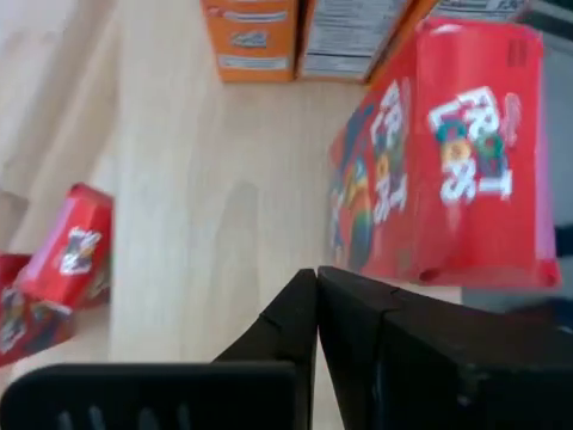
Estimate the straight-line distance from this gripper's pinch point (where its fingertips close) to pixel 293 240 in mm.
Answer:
109

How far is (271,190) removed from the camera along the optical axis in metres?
0.222

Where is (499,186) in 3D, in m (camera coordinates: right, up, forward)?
(0.053, 0.007, 0.097)

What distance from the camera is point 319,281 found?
93mm

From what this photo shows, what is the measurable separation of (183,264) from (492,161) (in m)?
0.162

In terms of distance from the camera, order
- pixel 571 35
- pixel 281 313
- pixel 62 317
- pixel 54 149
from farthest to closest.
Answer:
pixel 571 35 > pixel 54 149 > pixel 62 317 > pixel 281 313

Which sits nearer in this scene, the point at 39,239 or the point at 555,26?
the point at 39,239

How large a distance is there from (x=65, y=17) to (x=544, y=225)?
0.458m

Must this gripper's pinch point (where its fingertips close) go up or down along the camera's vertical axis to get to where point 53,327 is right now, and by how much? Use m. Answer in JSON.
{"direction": "down", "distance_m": 0.069}

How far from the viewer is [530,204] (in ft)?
0.316

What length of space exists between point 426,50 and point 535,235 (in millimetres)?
56

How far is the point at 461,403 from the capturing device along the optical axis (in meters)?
0.036

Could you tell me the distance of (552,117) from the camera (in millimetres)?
1334

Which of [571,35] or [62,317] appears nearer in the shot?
[62,317]

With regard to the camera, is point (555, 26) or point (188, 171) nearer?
point (188, 171)

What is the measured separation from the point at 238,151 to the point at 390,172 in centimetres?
12.0

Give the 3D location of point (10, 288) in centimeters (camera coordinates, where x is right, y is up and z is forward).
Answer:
(-17.8, -4.7, 24.2)

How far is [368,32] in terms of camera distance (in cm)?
18.3

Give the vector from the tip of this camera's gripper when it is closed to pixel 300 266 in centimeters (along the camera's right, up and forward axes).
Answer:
(0.0, -0.9, 10.7)

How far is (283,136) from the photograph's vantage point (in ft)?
0.748

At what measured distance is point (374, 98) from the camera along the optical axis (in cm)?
14.7

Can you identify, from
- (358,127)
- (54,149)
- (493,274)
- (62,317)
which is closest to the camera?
(493,274)

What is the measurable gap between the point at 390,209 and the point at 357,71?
4.97 inches

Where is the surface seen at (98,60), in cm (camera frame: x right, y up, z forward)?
(-18.9, 15.5, 38.3)

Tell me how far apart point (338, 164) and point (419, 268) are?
0.112 meters

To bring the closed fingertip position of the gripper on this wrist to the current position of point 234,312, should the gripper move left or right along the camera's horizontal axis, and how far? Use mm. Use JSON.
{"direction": "left", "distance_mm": 36}

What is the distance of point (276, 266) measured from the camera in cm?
21.6
